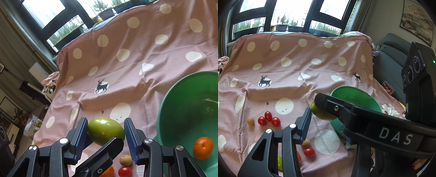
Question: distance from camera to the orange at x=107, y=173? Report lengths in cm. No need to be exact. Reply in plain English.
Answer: The orange at x=107, y=173 is at a depth of 17 cm.

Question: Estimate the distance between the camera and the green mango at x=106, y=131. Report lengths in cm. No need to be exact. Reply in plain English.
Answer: The distance between the lens and the green mango at x=106, y=131 is 11 cm.

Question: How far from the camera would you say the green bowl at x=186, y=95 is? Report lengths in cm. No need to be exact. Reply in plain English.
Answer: The green bowl at x=186, y=95 sits 20 cm from the camera.

